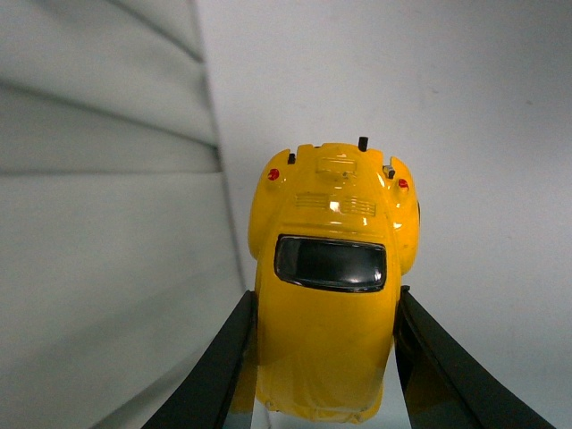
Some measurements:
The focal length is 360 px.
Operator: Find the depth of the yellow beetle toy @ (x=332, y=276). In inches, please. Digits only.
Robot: 3
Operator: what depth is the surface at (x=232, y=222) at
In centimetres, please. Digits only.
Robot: 31
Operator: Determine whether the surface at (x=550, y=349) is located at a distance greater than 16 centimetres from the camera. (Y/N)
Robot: Y.
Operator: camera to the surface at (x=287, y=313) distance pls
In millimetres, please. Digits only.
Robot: 84
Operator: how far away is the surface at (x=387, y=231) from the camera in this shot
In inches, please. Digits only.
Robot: 3
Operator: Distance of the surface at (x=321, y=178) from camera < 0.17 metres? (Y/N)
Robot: Y.
